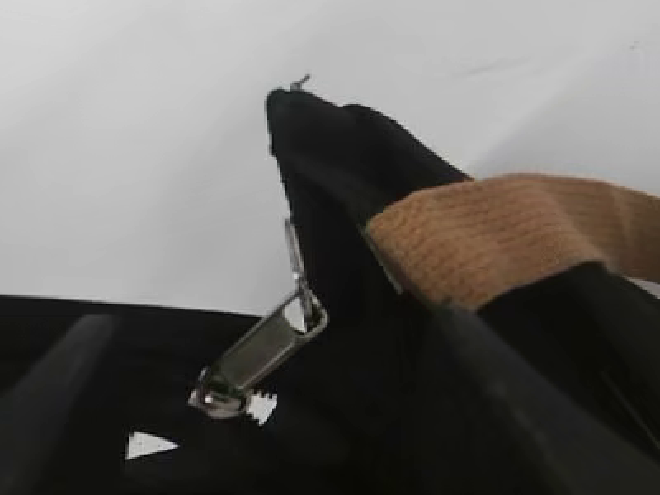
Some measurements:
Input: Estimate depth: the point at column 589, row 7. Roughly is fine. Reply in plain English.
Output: Along the camera's viewing axis, the point at column 589, row 7 is 34 cm out.
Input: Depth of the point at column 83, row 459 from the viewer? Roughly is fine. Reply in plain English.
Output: Looking through the camera, the point at column 83, row 459 is about 10 cm away.
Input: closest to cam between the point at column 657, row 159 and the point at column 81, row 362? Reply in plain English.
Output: Comparing the point at column 657, row 159 with the point at column 81, row 362, the nearer to the camera is the point at column 81, row 362.
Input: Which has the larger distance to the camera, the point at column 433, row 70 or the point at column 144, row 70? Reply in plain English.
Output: Of the point at column 433, row 70 and the point at column 144, row 70, the more distant from the viewpoint is the point at column 144, row 70.
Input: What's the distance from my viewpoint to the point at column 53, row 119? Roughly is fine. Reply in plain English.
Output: From where the picture was taken, the point at column 53, row 119 is about 43 cm away.
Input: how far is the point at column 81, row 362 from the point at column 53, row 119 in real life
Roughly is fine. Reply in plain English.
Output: Taking depth into account, the point at column 53, row 119 and the point at column 81, row 362 are 36 cm apart.
